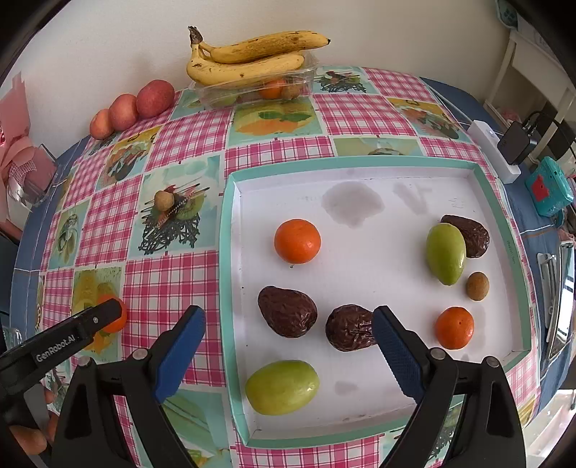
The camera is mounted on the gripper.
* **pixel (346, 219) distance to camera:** 194 mm
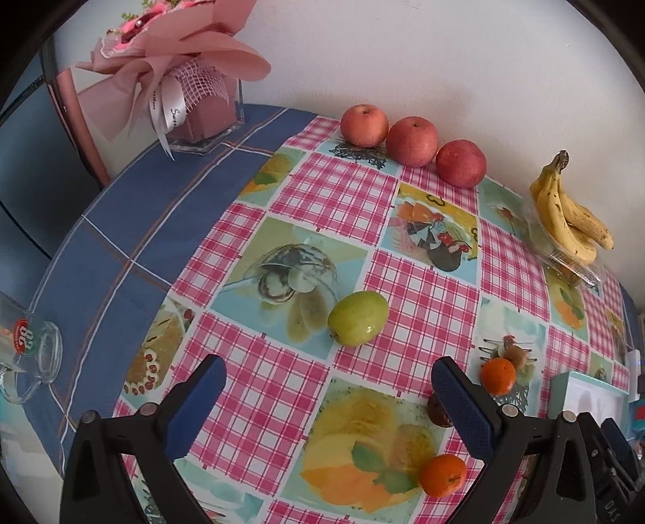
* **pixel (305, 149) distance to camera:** 308 mm
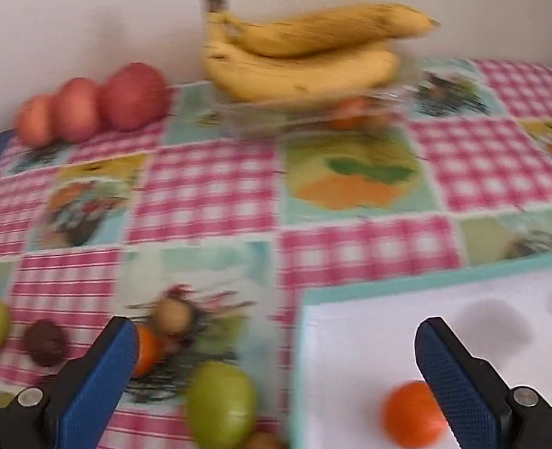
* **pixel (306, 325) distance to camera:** 192 mm
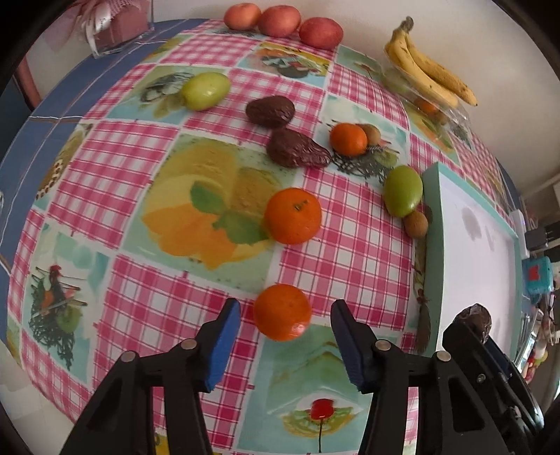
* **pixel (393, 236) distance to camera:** 180 mm
